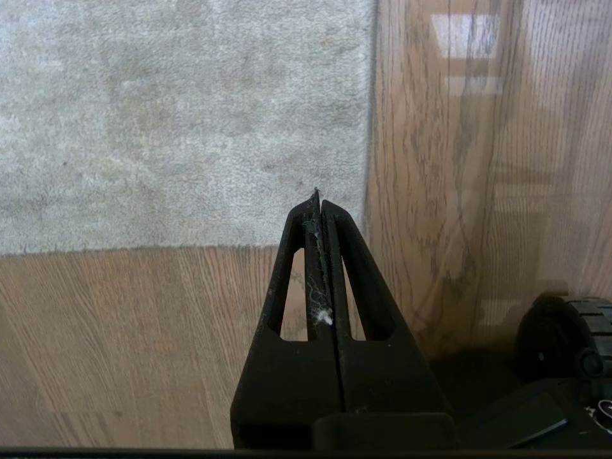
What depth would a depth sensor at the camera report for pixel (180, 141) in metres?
0.440
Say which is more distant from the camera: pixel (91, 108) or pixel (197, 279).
pixel (197, 279)
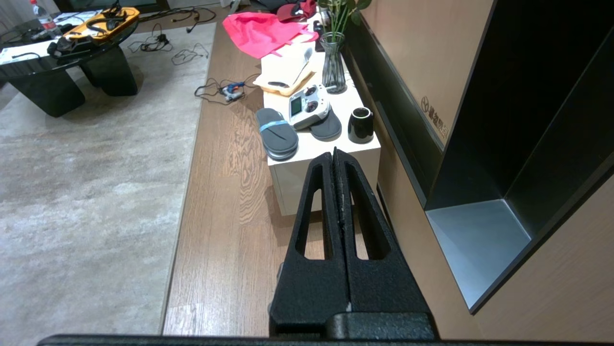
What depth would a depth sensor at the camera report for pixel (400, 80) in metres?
0.937
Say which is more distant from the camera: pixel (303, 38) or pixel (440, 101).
pixel (303, 38)
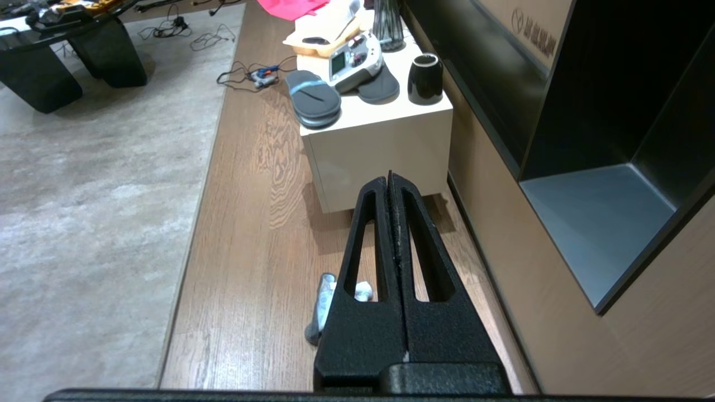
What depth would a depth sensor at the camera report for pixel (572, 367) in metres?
0.618
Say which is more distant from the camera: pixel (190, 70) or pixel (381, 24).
pixel (190, 70)
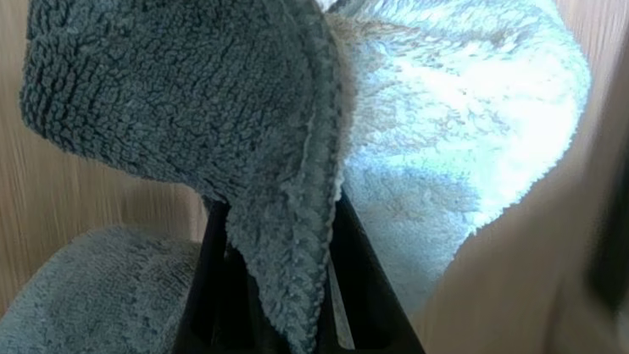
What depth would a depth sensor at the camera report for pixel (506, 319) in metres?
0.558
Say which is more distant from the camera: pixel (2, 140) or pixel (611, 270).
pixel (611, 270)
